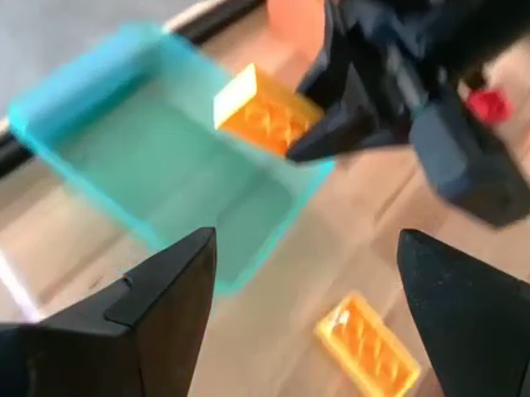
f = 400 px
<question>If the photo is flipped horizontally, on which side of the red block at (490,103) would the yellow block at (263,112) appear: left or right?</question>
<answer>right</answer>
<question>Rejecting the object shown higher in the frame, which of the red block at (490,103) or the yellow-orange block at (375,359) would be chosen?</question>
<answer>the yellow-orange block</answer>
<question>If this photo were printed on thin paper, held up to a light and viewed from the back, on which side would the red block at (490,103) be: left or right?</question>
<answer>left</answer>
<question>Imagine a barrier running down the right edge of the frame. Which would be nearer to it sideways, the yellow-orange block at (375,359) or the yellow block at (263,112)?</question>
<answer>the yellow-orange block</answer>
